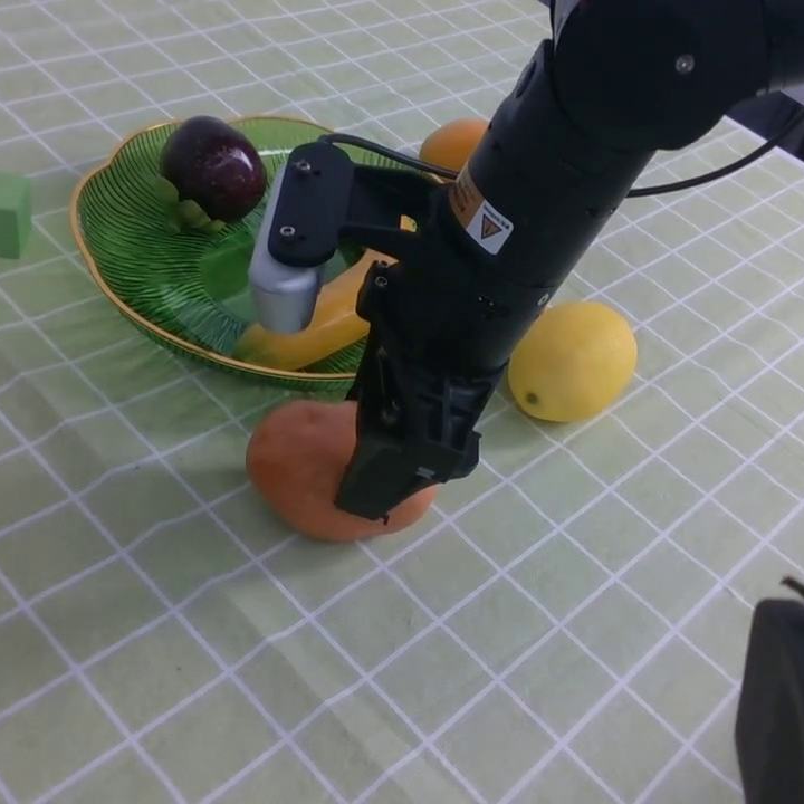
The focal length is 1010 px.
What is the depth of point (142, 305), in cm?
56.8
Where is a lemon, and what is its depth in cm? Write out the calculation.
Position in the image: (574, 355)
Opposite edges: (537, 418), (610, 308)
Size in pixels = √((610 − 537)² + (418 − 308)²) = 132 px
True size ≈ 7.7 cm
Depth = focal length × true size ÷ size in pixels = 1010 × 7.7 ÷ 132 = 58.9 cm
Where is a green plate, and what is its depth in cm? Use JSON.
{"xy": [172, 275], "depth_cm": 59.2}
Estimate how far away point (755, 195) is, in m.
0.880
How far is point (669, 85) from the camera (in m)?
0.324
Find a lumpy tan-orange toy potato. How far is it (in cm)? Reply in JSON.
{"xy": [302, 442], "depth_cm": 47.1}
